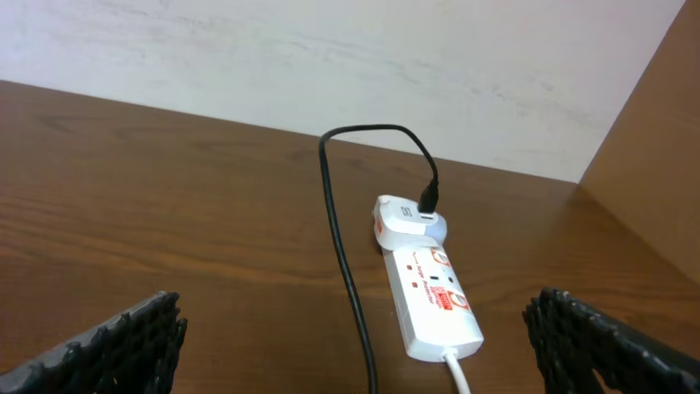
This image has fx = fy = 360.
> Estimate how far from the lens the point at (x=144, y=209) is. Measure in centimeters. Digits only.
37.1
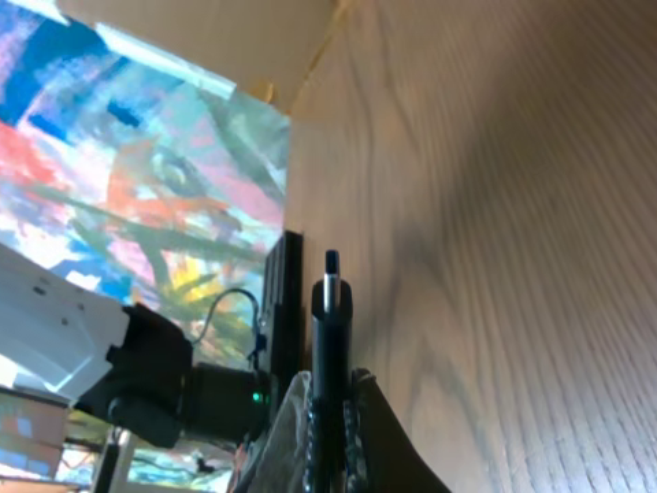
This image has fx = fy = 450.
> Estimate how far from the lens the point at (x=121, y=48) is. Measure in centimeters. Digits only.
72.5
